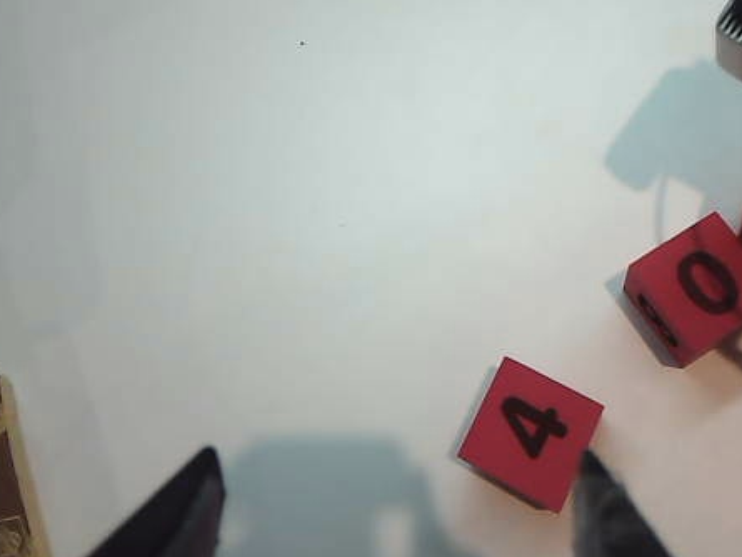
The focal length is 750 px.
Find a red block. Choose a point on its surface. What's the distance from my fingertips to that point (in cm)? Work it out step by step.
Where the fingertips would meet: pixel (395, 478), depth ≈ 9.5 cm
Red block: pixel (527, 439), depth ≈ 34.2 cm
Ahead = object depth − fingertip depth = 34.2 − 9.5 = 24.7 cm
Right of the fingertips ≈ 3.6 cm
Down from the fingertips ≈ 8.1 cm
Straight-line distance = √(ahead² + right² + down²) = √(24.7² + 3.6² + 8.1²) = 26.2 cm
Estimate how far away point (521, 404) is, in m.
0.348
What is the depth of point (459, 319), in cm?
41.7
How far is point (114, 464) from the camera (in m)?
0.413
